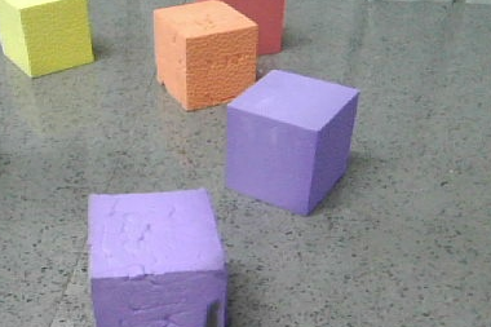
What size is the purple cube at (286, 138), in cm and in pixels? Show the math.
True span ≈ 8.1 cm
Endpoints: (271, 202), (301, 77)
Apparent span = √((301 - 271)² + (202 - 77)²) = 129 px
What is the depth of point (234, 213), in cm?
39.2
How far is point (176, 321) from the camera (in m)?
0.282
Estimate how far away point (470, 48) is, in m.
0.582
